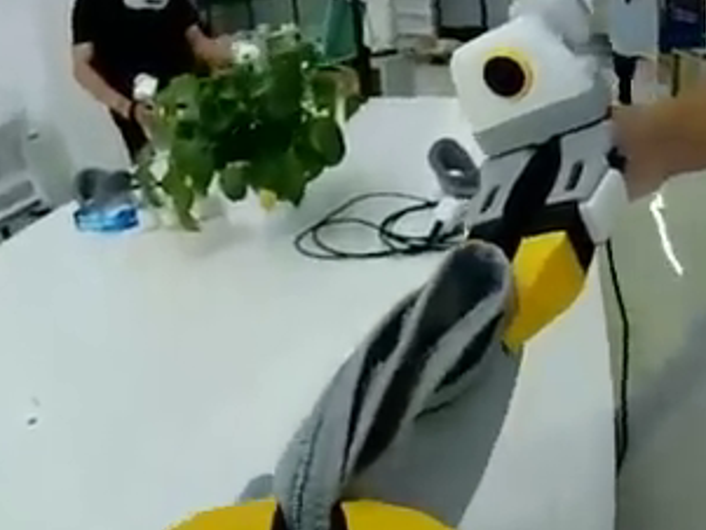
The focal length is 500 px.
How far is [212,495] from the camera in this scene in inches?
15.20

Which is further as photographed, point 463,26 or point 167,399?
point 463,26

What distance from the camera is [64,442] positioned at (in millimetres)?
438

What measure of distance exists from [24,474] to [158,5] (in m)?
1.562

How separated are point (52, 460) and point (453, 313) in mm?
465

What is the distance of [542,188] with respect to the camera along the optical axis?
248 millimetres

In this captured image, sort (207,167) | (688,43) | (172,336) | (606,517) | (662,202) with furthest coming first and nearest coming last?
(688,43)
(662,202)
(207,167)
(172,336)
(606,517)

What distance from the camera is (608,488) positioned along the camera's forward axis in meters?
0.357

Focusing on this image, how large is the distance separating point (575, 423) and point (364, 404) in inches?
15.29

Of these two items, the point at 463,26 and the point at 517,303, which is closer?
the point at 517,303

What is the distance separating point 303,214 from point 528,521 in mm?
680

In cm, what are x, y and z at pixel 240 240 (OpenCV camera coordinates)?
(-19.0, -4.2, 82.7)

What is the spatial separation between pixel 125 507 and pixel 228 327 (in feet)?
0.922

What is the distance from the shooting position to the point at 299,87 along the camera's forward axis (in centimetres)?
76.5

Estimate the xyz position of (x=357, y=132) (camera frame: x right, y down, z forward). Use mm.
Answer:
(15, -382, 1402)

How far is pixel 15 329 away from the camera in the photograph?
0.630 metres

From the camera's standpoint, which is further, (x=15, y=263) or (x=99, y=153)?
(x=99, y=153)

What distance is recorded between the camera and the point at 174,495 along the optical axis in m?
0.385

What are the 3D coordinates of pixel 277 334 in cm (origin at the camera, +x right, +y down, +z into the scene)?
(-9.1, 8.4, 59.4)

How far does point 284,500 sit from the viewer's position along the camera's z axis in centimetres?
10.8

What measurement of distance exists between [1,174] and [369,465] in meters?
2.935

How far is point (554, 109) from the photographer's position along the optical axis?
24.0 centimetres

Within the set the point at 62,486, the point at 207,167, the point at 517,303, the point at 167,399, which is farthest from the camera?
the point at 207,167
